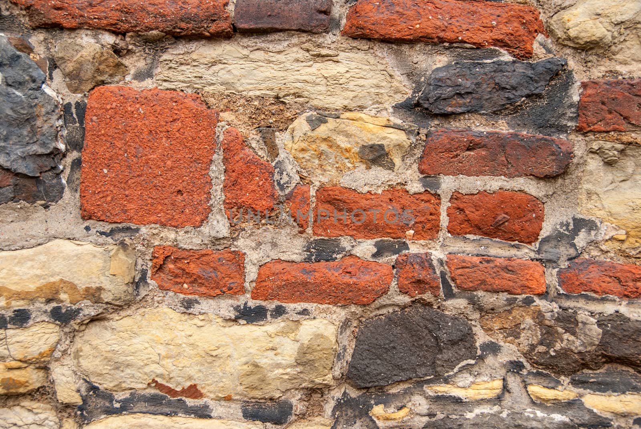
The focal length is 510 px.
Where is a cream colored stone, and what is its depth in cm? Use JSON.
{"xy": [206, 355], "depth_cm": 73.3}
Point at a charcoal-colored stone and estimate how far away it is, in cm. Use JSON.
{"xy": [486, 85], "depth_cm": 72.4}
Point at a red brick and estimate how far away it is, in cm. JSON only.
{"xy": [494, 154], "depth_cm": 72.6}
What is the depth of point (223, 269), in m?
0.73
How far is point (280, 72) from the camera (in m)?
0.73
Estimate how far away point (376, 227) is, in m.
0.74
